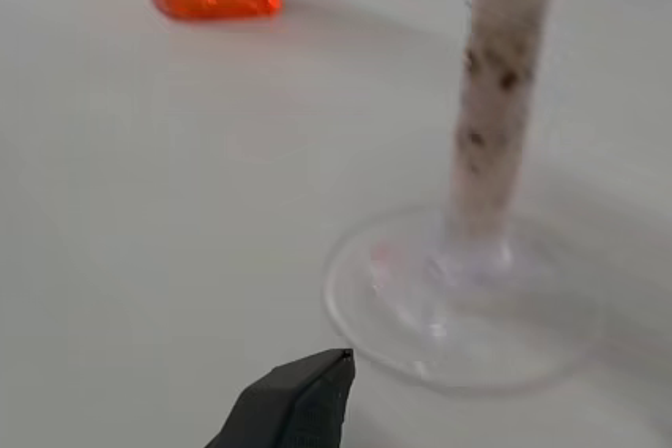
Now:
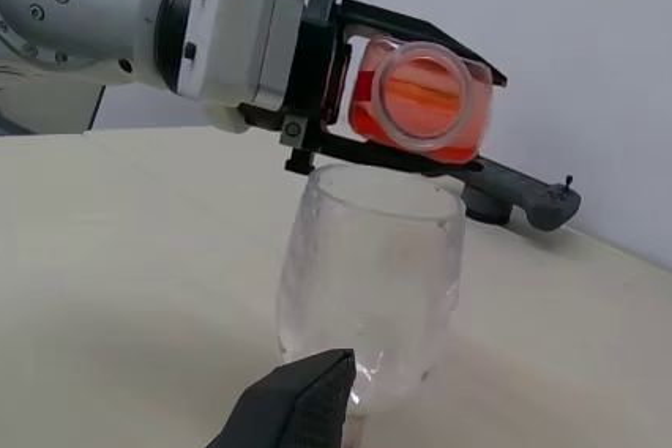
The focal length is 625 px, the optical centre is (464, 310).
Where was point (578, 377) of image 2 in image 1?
out of view
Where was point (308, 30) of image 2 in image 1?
out of view
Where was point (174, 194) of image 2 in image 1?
out of view
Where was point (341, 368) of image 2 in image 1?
on the gripper
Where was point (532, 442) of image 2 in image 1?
out of view
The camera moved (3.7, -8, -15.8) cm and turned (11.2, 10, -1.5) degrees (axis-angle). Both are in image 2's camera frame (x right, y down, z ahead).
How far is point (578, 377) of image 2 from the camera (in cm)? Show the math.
Match in image 1: out of view, so can't triangulate
Depth ≈ 47.4 cm
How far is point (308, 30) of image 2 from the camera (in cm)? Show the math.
Match in image 1: out of view, so can't triangulate
Depth ≈ 24.1 cm
